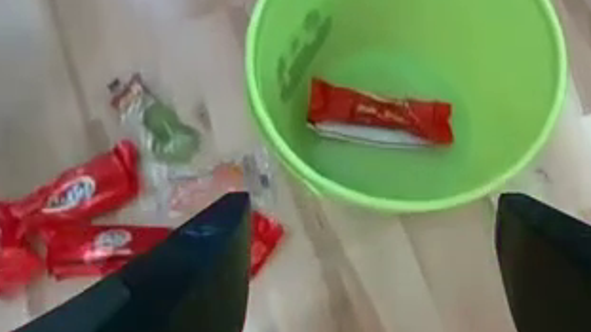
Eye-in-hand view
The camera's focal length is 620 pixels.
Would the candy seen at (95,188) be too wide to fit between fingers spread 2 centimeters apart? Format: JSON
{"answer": true}
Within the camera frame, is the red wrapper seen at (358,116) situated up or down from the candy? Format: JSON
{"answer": "up"}
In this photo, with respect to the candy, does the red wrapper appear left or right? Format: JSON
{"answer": "right"}
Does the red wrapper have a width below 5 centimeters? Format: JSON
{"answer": true}
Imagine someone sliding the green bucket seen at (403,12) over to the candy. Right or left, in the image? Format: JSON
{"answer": "left"}
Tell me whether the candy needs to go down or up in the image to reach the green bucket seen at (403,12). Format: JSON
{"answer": "up"}
